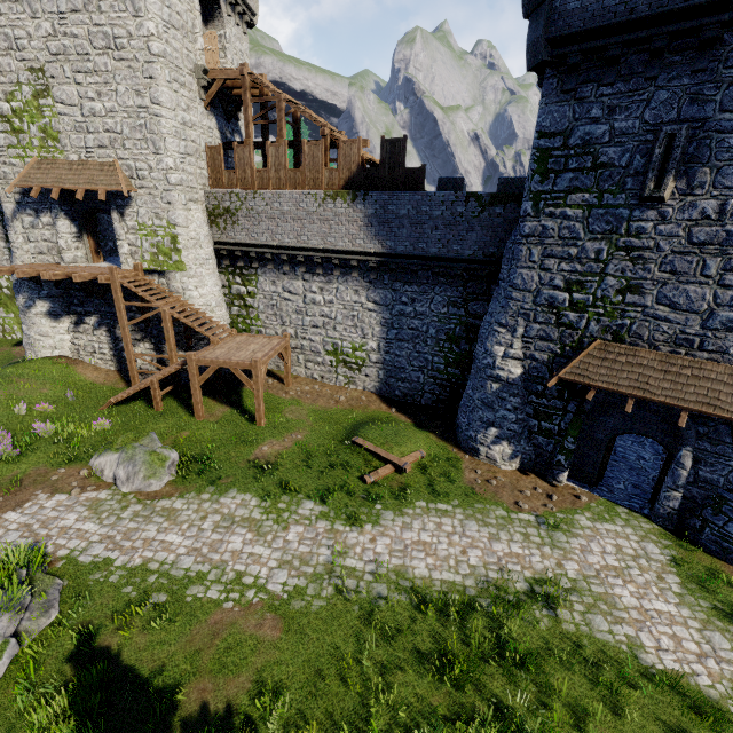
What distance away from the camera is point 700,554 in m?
11.4

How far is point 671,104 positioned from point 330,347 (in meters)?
15.8

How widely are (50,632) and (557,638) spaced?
38.4ft

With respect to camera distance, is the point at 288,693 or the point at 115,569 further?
the point at 115,569

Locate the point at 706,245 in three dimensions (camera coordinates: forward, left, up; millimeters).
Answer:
(10188, -9439, 3359)

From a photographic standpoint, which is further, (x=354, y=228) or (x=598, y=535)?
(x=354, y=228)

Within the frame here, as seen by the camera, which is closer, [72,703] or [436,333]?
[72,703]

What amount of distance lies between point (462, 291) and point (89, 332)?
20.6 metres

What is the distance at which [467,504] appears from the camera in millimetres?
13031

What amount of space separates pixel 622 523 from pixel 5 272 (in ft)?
94.9

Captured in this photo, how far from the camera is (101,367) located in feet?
69.2

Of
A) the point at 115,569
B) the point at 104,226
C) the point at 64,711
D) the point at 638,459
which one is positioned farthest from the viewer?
the point at 104,226

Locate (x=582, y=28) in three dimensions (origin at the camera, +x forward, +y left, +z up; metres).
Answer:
(10.12, -5.96, 9.35)

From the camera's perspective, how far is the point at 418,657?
8.34m

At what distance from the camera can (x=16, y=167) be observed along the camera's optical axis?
1797cm

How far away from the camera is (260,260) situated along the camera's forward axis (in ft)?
66.1

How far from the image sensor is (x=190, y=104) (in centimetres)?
1783

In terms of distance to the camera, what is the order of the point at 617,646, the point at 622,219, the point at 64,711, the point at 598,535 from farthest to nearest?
the point at 598,535
the point at 622,219
the point at 617,646
the point at 64,711

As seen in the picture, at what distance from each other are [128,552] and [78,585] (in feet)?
4.14

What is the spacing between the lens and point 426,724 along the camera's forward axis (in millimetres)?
7234

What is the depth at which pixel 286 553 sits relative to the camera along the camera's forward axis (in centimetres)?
1080

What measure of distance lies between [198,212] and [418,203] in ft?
37.2

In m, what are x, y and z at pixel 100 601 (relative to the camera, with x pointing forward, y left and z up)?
(9.25, 6.72, -5.94)
